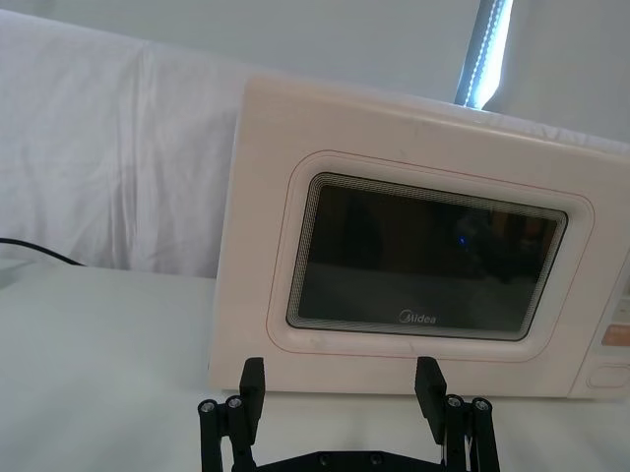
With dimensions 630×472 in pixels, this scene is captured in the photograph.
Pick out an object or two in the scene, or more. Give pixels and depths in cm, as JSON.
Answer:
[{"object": "microwave door", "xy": [413, 256], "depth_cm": 31.2}]

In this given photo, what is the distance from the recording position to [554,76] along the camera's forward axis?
33.57 inches

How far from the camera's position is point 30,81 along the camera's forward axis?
0.507 m

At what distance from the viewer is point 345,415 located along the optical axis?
322mm

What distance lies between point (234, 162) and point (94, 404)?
0.212 m

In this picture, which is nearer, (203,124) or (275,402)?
(275,402)

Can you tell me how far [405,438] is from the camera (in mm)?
309

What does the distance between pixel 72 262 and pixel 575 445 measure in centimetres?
62.8

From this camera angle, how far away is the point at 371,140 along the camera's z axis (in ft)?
0.872

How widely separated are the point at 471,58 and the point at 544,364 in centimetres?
69.5

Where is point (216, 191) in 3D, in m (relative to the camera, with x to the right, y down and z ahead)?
(-0.155, -0.066, 0.592)

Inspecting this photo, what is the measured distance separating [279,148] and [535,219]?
0.718ft

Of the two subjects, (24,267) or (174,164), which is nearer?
(24,267)

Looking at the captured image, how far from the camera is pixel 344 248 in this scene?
0.296 m

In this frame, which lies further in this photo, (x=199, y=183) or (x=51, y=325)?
(x=199, y=183)

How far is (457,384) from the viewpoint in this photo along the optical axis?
1.162 feet

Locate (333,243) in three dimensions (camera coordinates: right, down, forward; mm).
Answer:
(11, 6, 293)

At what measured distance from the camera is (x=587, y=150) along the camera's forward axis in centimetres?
30.6
